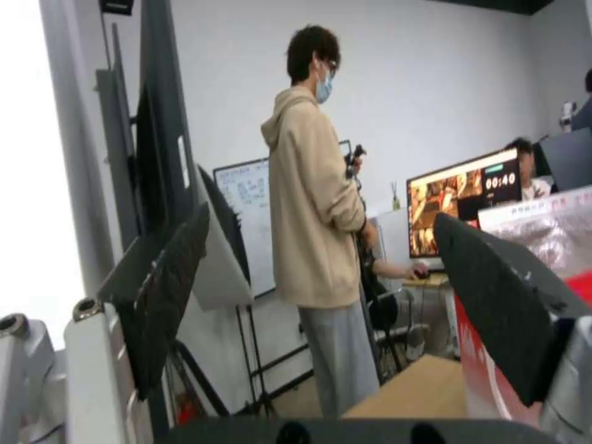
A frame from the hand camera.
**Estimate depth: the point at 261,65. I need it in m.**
3.205m from the camera.

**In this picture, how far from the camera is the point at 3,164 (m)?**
That's 0.538m.

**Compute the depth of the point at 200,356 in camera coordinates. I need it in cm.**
The depth is 273.7cm.

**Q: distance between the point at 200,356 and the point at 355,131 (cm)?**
About 255.8cm, straight-line.

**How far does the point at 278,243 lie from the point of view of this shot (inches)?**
About 52.3in from the camera.

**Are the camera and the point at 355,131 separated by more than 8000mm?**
No

